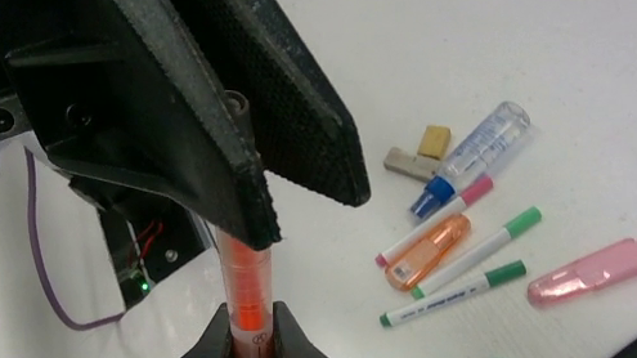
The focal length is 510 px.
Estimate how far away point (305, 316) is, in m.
0.471
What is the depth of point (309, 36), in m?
0.625
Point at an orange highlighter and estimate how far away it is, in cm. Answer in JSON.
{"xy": [418, 260], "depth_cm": 43.4}
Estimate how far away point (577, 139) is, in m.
0.430
